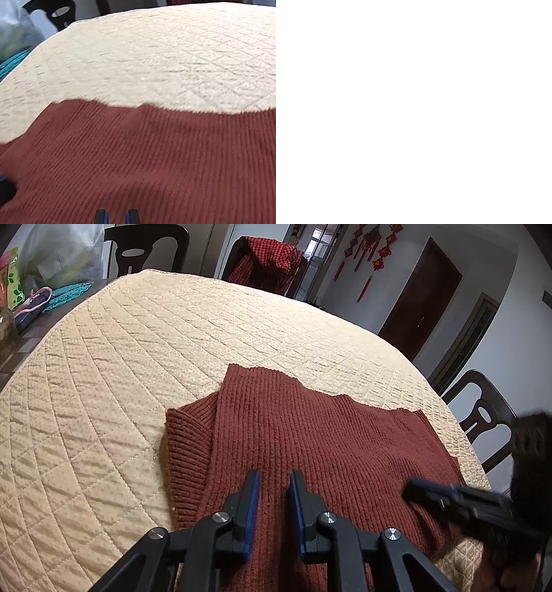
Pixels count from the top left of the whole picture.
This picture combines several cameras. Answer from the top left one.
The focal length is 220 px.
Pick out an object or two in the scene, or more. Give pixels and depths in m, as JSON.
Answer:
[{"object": "cover", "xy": [223, 48], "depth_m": 0.292}, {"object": "sweater", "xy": [205, 172], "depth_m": 0.135}]

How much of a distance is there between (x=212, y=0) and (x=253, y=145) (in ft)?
3.123

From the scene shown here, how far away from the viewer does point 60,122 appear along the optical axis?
0.717 ft

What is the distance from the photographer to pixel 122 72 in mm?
305

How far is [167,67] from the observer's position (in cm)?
28.2

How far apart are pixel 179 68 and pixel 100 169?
175 mm

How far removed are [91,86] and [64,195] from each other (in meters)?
0.188

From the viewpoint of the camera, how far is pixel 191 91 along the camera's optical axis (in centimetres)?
22.8

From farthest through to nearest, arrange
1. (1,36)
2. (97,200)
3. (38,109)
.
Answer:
(1,36)
(38,109)
(97,200)

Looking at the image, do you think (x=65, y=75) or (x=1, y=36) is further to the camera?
(x=1, y=36)

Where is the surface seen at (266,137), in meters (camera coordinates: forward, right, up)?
(0.141, 0.096, -0.014)

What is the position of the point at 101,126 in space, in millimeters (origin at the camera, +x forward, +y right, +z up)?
(199, -34, -13)

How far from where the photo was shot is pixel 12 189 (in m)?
0.154

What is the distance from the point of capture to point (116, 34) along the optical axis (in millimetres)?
459

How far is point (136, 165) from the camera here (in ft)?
0.502

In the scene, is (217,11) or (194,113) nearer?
(194,113)

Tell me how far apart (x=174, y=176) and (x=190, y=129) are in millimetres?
47

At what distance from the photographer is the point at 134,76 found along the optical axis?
28.6cm
